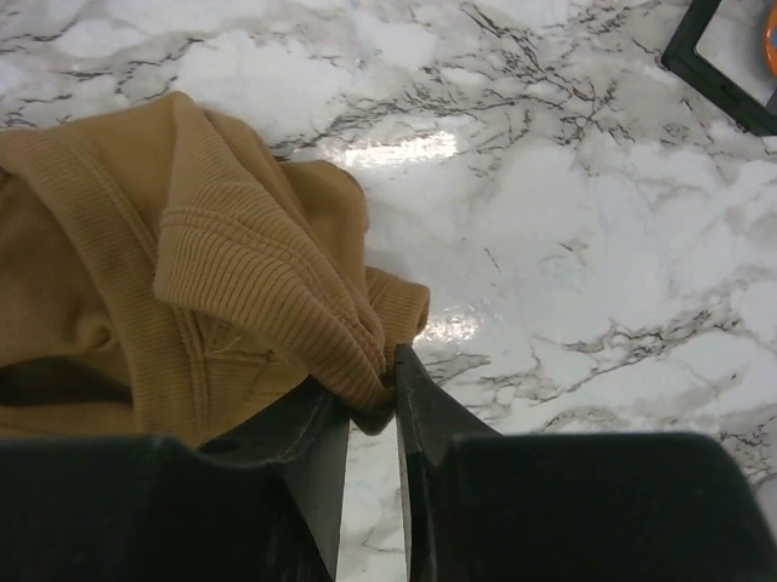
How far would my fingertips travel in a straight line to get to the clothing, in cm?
6.0 cm.
